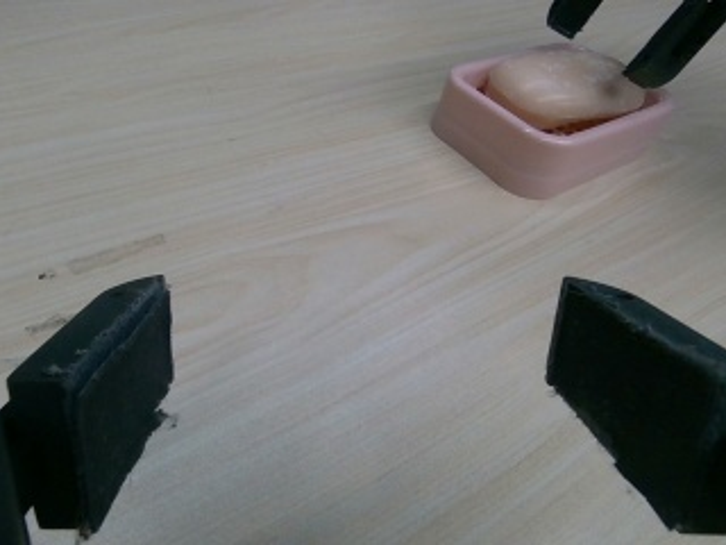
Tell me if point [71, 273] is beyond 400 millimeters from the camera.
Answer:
No
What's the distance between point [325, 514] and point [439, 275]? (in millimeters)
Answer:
112 millimeters
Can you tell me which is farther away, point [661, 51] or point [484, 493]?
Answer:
My answer is point [661, 51].
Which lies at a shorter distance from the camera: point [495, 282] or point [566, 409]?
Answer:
Going with point [566, 409].
